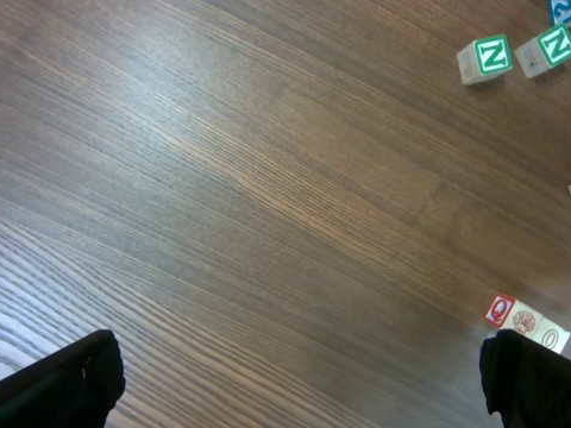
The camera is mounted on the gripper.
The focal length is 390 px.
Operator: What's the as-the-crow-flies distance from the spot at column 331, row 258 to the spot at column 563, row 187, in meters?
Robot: Approximately 0.230 meters.
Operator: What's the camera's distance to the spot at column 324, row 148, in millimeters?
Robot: The spot at column 324, row 148 sits about 340 millimeters away.
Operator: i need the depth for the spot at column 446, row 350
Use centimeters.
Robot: It's 34.9 centimeters away.
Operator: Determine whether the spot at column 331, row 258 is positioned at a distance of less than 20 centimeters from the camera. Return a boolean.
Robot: False
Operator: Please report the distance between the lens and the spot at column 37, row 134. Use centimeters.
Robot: The spot at column 37, row 134 sits about 33.4 centimeters away.
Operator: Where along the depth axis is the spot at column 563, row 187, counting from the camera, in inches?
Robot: It's 13.7 inches away.
